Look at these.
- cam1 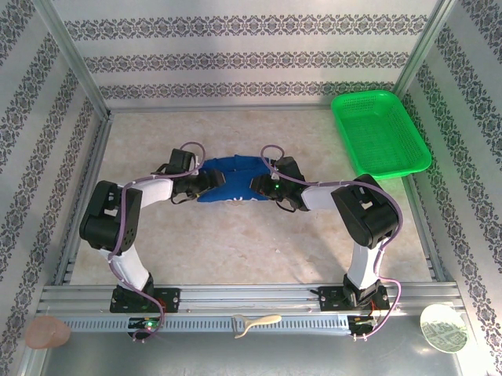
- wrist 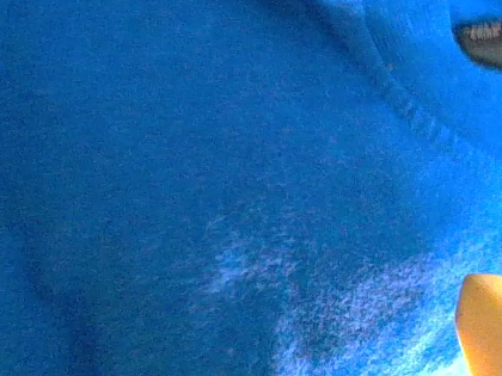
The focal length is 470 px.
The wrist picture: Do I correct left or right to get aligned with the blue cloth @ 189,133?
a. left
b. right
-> a. left
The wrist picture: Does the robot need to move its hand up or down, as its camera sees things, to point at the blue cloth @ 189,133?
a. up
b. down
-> a. up
